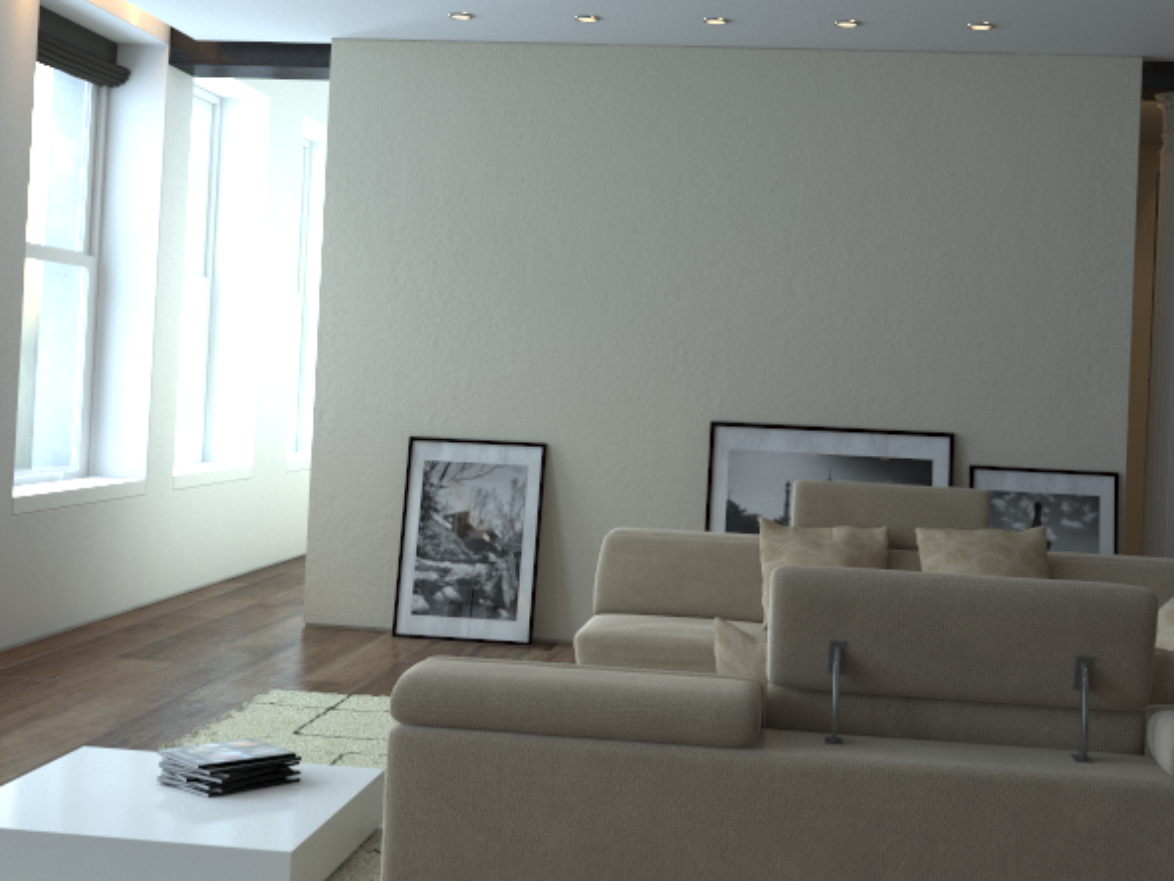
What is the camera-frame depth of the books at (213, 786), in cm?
477.1
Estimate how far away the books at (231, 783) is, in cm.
475.4
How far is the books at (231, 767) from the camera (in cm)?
475.5
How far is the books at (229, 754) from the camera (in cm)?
477.2
